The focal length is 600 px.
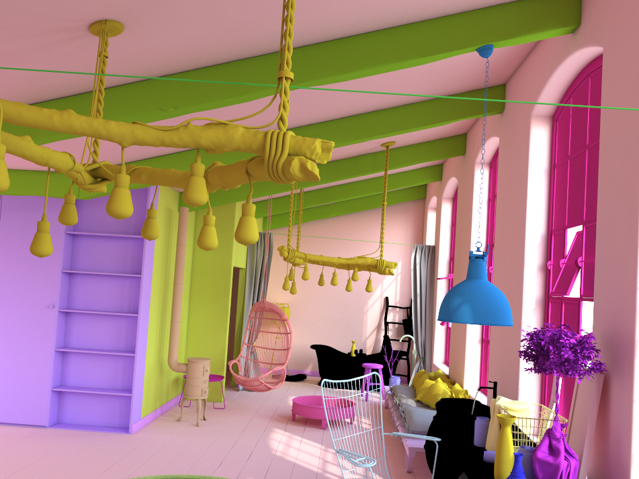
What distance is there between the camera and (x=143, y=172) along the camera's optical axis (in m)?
3.25

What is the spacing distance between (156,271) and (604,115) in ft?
18.3

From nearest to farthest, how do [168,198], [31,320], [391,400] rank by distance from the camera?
[31,320]
[168,198]
[391,400]

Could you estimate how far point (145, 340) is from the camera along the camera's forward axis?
24.0ft

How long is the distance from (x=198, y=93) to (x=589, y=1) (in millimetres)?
2798

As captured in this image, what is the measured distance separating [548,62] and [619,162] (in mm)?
1763

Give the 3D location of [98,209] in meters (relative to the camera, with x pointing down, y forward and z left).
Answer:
(-0.38, 7.44, 2.76)

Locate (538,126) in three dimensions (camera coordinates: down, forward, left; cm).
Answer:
(-101, 534, -195)

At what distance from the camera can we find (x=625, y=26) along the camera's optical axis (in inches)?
139

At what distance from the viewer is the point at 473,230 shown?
299 inches

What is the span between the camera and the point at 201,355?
919 centimetres

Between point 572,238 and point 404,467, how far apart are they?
3.00 metres

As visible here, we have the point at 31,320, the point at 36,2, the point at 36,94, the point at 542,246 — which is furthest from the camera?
the point at 31,320

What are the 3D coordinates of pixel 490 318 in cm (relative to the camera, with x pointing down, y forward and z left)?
(53, 395, -114)

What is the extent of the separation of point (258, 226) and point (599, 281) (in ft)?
28.6

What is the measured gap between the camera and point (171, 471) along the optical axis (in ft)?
18.8

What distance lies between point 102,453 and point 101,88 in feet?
13.9

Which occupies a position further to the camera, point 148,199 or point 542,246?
point 148,199

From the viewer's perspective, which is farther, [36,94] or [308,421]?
[308,421]

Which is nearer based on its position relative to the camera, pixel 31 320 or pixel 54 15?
pixel 54 15

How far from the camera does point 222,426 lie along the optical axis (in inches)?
301

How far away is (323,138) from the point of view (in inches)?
250

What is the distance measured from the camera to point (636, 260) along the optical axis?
3206 mm
